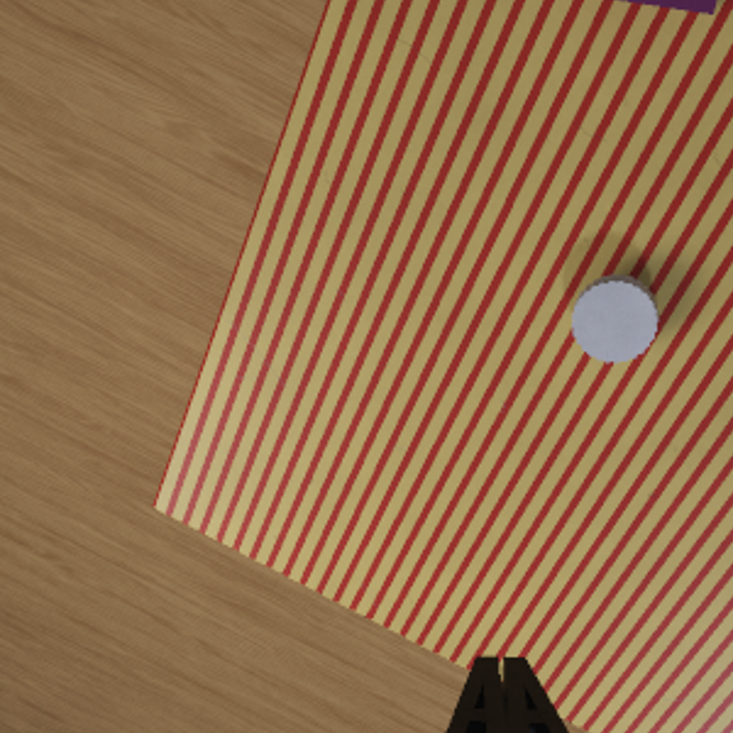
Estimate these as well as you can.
**Question:** Which one is farther, camera-wise: the cap at (614, 318) or pixel (62, 612)? Answer in JSON.
**Answer:** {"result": "pixel (62, 612)"}

**Question:** Estimate how far pixel (409, 3) lies from the cap at (614, 318) in the physical scene. Measure in cm. Answer in JSON.
**Answer:** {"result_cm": 15}

**Question:** How far away does pixel (28, 572) sit from the point where this was shot, in cm? Answer in JSON.
**Answer:** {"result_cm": 173}

**Question:** whether pixel (326, 724) is farther from the viewer than pixel (685, 323)
Answer in JSON.
**Answer:** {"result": true}

**Question:** How far is it from pixel (326, 724) over to pixel (28, 572), in cm? Answer in JSON.
**Answer:** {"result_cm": 62}

**Question:** What's the depth to pixel (572, 546), in cm? Answer in JSON.
**Answer:** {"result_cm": 43}

